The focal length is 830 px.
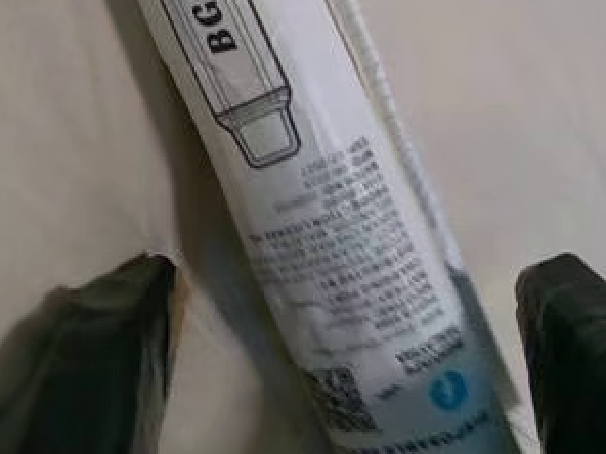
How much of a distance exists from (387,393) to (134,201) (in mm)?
39

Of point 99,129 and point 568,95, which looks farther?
point 568,95

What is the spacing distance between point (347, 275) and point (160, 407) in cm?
2.6

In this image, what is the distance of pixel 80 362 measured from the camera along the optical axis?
7.4cm

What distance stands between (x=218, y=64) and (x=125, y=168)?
0.020 meters

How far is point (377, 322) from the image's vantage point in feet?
0.325

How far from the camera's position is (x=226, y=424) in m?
0.111

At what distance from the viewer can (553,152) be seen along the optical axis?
0.168 metres

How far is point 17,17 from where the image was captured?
0.306ft

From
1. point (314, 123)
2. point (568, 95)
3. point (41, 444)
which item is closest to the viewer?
point (41, 444)

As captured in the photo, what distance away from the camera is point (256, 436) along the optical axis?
4.48 inches

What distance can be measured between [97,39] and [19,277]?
3.1cm

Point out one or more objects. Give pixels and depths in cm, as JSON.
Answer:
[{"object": "packaged tube", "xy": [265, 121], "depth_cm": 9.4}]

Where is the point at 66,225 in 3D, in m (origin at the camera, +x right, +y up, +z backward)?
(-0.028, 0.000, -0.097)

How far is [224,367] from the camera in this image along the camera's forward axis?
0.366 feet

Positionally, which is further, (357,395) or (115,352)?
(357,395)

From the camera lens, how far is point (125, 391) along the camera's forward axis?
0.243 feet

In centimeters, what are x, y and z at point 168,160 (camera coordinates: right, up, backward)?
(-1.8, 0.9, -10.8)
